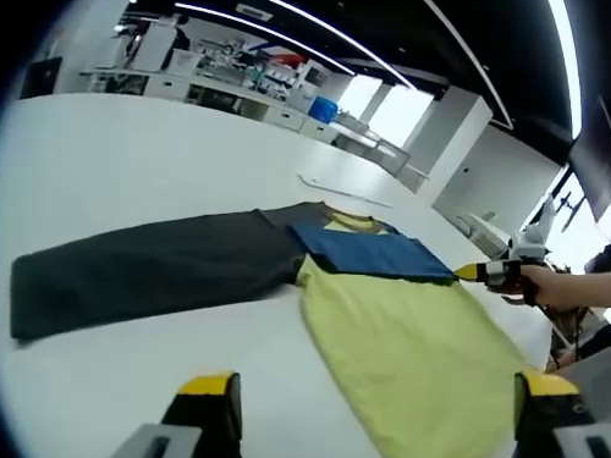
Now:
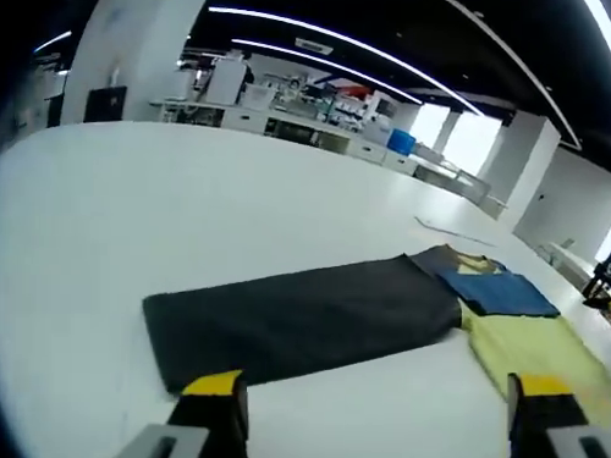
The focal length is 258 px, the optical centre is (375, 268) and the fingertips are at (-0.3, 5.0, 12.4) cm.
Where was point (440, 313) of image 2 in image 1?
[271, 266]
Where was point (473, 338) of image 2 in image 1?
[305, 296]
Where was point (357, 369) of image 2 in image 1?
[157, 322]
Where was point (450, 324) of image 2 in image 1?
[282, 279]
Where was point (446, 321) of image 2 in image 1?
[276, 276]
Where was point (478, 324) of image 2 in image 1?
[319, 281]
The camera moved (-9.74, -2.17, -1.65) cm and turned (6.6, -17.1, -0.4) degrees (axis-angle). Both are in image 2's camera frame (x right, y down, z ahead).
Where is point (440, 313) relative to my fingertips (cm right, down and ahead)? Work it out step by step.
Same point in image 1: (271, 266)
Lens distortion: too large to triangulate
Depth ≈ 28.3 cm
Right of the camera ≈ 7.4 cm
Down from the camera ≈ 5.1 cm
Offset = (right, down, depth) - fingertips = (7.4, 5.1, 28.3) - (-0.3, 5.0, 12.4) = (7.7, 0.1, 15.9) cm
Between the fingers? no
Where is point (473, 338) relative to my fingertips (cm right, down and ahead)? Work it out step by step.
Same point in image 1: (305, 296)
Lens distortion: too large to triangulate
Depth ≈ 26.4 cm
Right of the camera ≈ 10.9 cm
Down from the camera ≈ 7.9 cm
Offset = (right, down, depth) - fingertips = (10.9, 7.9, 26.4) - (-0.3, 5.0, 12.4) = (11.2, 2.9, 14.0) cm
Between the fingers? no
